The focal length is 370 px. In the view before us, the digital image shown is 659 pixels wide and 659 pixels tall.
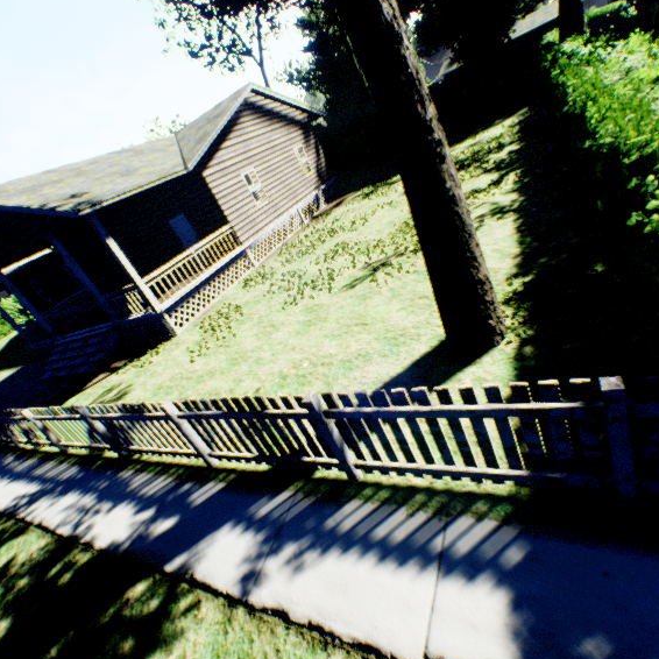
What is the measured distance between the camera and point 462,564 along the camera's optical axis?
3.10 metres

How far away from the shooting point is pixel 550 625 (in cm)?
257

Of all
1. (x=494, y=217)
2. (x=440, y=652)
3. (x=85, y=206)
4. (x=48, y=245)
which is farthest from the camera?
(x=48, y=245)

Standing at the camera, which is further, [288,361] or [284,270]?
[284,270]

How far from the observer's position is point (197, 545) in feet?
14.6

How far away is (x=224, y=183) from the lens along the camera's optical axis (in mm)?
15037

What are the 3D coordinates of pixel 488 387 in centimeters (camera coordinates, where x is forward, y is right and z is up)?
(293, 124, -45)

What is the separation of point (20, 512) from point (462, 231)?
8.89 meters

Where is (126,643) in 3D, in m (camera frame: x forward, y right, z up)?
(3.80, -2.03, -3.13)

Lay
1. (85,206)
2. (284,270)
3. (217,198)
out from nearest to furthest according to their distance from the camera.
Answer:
(85,206), (284,270), (217,198)

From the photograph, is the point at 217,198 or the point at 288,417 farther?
the point at 217,198

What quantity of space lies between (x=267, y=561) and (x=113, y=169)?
48.3 feet

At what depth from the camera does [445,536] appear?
3.34m

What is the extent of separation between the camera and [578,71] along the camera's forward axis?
8.03 m

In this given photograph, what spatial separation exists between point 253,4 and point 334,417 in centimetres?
5049

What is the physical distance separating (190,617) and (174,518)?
1.49m

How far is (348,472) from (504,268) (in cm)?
494

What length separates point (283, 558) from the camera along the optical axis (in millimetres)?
3840

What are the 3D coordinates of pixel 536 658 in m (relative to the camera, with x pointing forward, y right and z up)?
(2.47, 1.34, -2.13)

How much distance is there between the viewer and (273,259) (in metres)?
16.0

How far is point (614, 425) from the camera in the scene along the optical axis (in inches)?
102

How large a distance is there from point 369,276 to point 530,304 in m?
4.45

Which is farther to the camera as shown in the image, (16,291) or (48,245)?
(48,245)
